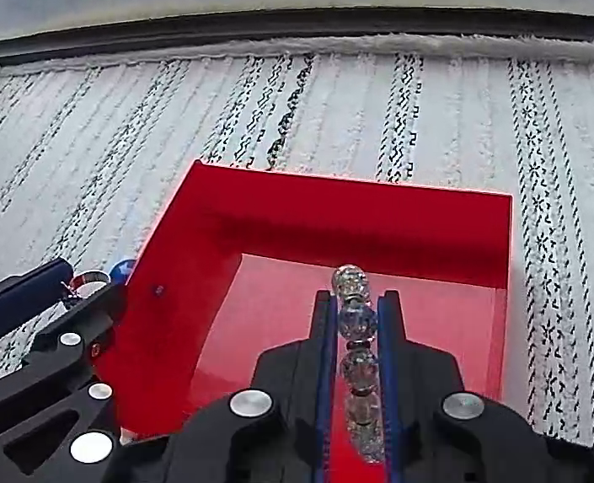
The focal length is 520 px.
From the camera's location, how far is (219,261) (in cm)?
35.6

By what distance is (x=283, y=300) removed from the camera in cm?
32.9

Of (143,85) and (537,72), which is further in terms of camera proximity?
(143,85)

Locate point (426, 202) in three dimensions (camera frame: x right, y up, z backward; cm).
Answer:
(7.7, 2.2, -30.0)

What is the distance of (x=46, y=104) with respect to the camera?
0.53 meters

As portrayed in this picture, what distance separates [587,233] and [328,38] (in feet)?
0.99

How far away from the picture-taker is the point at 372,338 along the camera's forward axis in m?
0.13

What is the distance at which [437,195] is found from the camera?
0.29 m

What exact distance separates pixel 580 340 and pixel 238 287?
0.22m

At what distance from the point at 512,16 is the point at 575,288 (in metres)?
0.29

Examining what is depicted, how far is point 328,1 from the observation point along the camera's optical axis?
485 mm

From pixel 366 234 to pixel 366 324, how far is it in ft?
0.69

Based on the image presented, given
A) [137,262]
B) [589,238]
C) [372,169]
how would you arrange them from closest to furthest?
[137,262], [589,238], [372,169]

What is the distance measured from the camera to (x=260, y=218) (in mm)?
356

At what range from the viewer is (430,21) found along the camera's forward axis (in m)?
0.45

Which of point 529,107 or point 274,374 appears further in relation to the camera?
point 529,107

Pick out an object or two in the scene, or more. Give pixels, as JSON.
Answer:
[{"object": "bead bracelet", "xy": [358, 352]}]

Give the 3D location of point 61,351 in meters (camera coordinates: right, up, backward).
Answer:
(-0.076, -0.037, -0.154)
